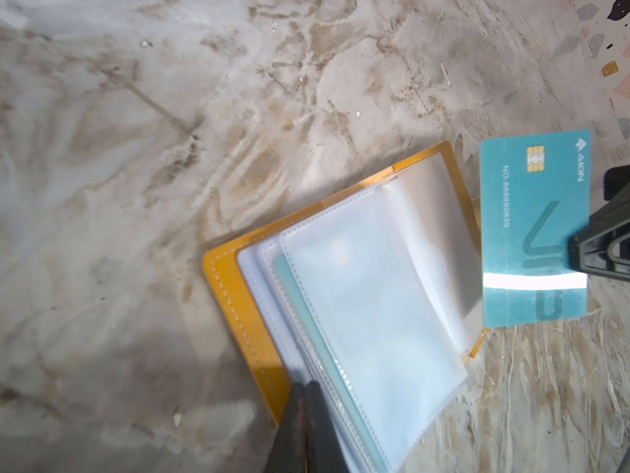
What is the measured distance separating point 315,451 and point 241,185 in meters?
0.09

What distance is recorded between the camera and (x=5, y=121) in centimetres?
7.7

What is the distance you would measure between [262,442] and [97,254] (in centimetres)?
8.0

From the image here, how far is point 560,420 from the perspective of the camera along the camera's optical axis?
7.28 inches

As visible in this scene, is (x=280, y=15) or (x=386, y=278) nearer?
(x=386, y=278)

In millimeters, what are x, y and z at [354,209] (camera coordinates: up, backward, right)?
(10, -113, 16)

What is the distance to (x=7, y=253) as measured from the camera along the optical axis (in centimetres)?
7.0

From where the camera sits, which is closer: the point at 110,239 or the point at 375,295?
the point at 110,239

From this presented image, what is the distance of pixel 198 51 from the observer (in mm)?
114

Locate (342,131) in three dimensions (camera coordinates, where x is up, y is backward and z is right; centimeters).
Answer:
(5.2, -14.5, 1.4)

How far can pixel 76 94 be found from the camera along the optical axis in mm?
87

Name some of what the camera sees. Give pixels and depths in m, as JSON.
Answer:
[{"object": "teal card", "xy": [533, 229], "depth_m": 0.137}]

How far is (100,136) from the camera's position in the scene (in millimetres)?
88

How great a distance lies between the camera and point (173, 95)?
0.10 m

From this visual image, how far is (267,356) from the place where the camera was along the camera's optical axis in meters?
0.09

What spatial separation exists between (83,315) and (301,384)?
0.07 m

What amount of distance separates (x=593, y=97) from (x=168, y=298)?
0.61 m

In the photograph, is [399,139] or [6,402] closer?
[6,402]
